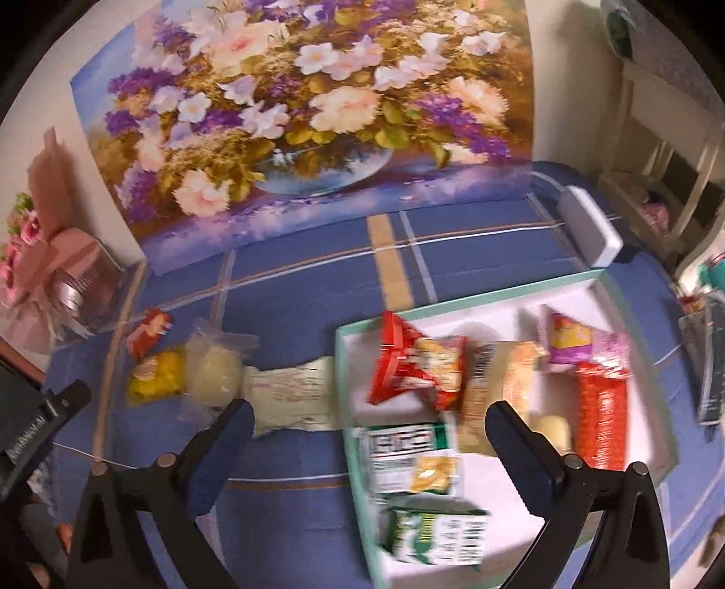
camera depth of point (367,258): 12 in.
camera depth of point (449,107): 10 in.
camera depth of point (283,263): 13 in.
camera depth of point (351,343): 10 in.
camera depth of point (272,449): 8 in.
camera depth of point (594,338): 7 in.
